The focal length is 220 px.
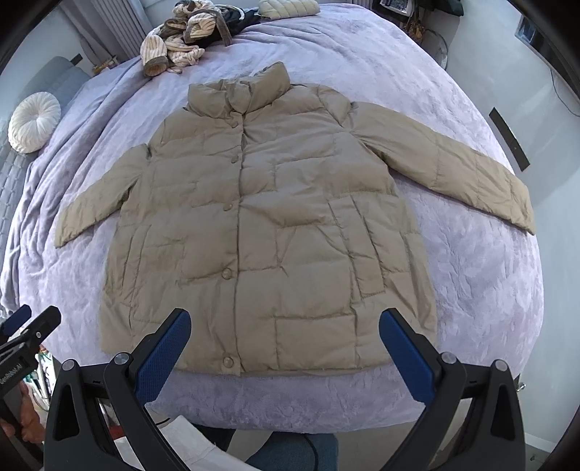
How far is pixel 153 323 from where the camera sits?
289 mm

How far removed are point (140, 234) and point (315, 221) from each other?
0.315 metres

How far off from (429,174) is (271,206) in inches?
11.15

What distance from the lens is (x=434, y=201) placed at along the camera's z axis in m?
0.327

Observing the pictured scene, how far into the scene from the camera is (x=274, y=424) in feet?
0.820

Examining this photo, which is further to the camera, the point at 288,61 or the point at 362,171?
the point at 288,61

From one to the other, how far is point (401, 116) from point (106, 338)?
72.3 cm

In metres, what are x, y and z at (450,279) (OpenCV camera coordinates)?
(0.266, 0.053, 0.285)

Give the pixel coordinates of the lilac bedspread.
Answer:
[481, 282]

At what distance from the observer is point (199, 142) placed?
1.322 feet

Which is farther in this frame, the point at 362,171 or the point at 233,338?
the point at 362,171

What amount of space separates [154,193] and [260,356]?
348 millimetres

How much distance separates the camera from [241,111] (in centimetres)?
40.6

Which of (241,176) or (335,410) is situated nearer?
(335,410)

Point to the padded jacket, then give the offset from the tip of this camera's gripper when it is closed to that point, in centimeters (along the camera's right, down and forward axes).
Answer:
(261, 224), offset (-3.4, -6.8, 19.2)

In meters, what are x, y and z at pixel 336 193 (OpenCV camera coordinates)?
(0.079, -0.080, 0.325)

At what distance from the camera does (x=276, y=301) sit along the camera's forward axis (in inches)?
10.98

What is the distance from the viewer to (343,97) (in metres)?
0.391

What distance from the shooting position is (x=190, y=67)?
1.831 feet

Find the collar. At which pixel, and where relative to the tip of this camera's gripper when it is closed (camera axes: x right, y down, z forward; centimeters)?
(239,96), offset (-9.8, -35.6, 26.2)
